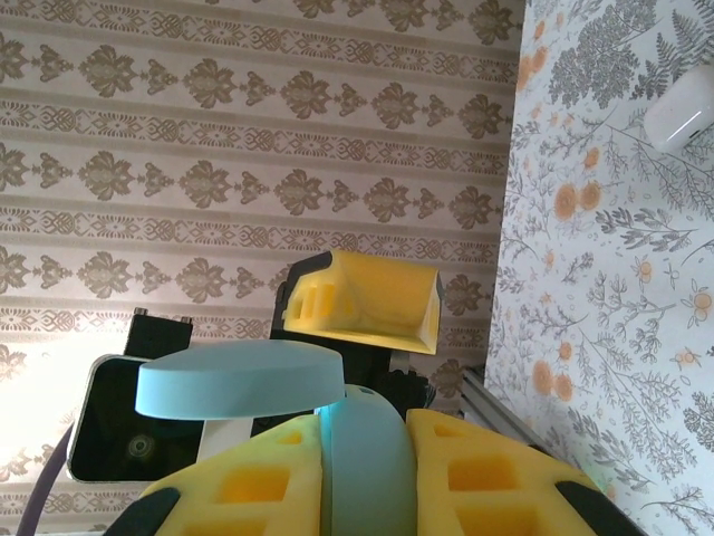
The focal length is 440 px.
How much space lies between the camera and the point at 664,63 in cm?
35.8

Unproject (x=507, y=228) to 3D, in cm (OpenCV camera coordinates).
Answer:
(20.7, -5.5, 61.3)

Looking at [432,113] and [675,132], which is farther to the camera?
[432,113]

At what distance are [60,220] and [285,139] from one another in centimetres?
33.7

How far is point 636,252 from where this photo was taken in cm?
37.6

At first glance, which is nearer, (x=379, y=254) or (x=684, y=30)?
(x=684, y=30)

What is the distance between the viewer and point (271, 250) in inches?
25.96

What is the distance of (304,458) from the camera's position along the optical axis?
0.071m

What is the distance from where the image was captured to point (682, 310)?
329 mm

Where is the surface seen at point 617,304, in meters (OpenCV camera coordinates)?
(0.235, 0.033, 0.395)

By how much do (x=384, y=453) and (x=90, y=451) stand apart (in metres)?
0.120

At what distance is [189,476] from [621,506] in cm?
43.8

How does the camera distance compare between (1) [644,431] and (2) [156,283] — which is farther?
(2) [156,283]

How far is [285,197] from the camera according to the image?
0.652 m

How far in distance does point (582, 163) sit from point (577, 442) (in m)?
0.288

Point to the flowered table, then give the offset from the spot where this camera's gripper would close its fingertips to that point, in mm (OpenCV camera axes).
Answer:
(602,290), offset (232, -13, 322)

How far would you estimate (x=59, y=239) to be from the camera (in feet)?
2.004

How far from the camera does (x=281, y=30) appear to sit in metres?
0.621
